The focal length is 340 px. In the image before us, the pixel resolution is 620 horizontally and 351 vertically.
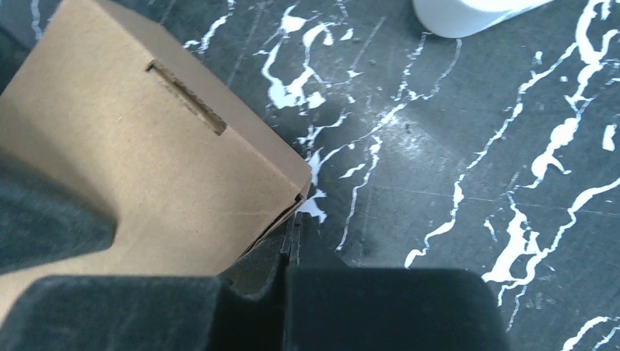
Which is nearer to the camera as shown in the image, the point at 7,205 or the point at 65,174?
the point at 7,205

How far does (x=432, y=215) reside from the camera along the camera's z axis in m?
0.156

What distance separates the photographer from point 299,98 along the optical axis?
0.494 feet

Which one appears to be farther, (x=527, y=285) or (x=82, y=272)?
(x=527, y=285)

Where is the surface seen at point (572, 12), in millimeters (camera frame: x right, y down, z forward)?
(109, -68, 138)

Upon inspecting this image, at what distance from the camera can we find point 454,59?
144mm

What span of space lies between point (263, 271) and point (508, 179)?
12.5 cm

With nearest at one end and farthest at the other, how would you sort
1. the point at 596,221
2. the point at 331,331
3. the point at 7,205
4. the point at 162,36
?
the point at 331,331, the point at 7,205, the point at 162,36, the point at 596,221

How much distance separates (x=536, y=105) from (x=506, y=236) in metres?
0.060

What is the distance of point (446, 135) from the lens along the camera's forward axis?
14.9cm

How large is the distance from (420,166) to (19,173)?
141 millimetres

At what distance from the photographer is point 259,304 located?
0.045m

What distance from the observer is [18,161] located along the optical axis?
10.9 centimetres

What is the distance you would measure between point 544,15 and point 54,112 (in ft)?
0.614

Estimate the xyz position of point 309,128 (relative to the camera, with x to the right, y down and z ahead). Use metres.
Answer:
(0.000, -0.021, 0.153)

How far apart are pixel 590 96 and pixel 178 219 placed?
173 millimetres

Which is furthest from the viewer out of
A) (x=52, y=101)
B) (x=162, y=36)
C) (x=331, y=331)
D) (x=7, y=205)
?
(x=162, y=36)

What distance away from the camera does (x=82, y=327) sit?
0.030m

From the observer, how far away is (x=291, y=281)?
0.033m

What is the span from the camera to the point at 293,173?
0.379 feet

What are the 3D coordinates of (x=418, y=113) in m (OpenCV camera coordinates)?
(0.048, -0.027, 0.149)

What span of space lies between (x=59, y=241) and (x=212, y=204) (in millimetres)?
45

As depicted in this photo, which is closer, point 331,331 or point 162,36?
point 331,331
